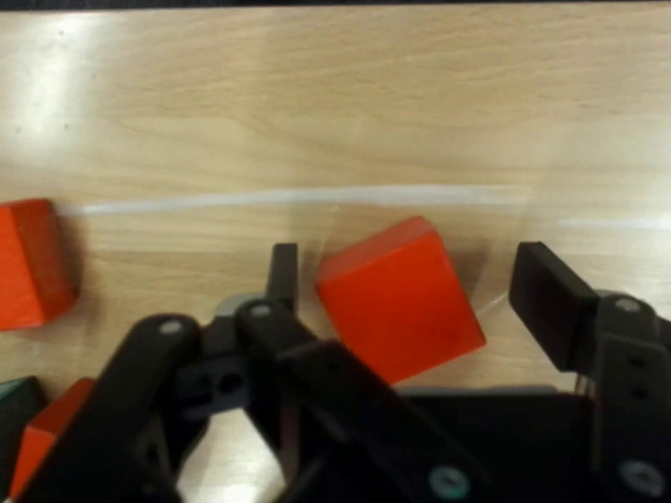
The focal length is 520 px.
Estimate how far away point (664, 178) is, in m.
0.16
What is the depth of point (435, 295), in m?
0.14
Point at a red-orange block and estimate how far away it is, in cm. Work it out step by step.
Pixel: (400, 305)
Edge pixels: (338, 333), (457, 276)
Span in the image = √((457 − 338)² + (333 − 276)²) = 132 px
Actual span ≈ 3.7 cm
Distance = focal length × actual span / span in the image = 520 × 3.7 / 132 = 14.6 cm
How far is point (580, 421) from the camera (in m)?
0.08
